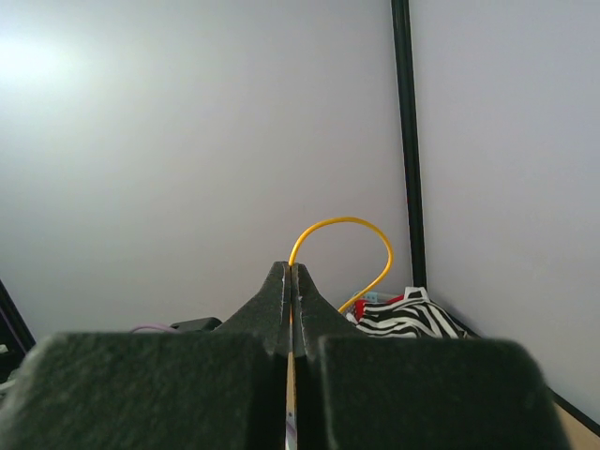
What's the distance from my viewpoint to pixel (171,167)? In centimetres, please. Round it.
86
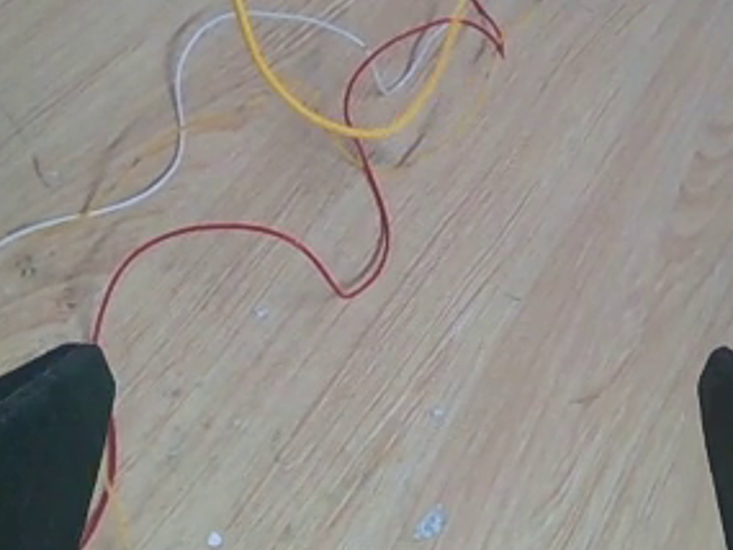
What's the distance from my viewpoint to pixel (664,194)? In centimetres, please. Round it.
53
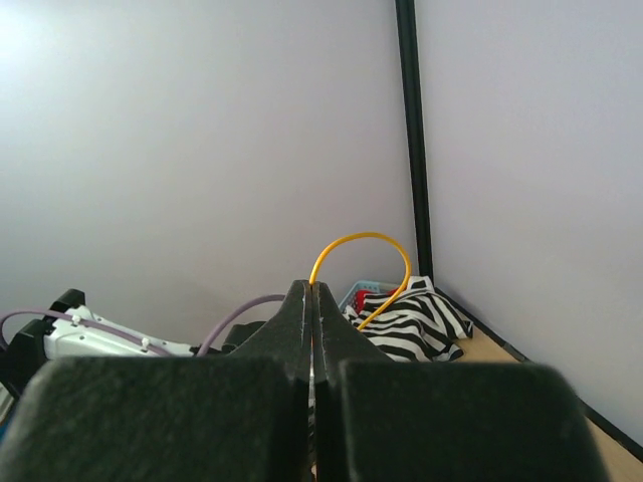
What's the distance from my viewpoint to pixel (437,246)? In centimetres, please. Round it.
110
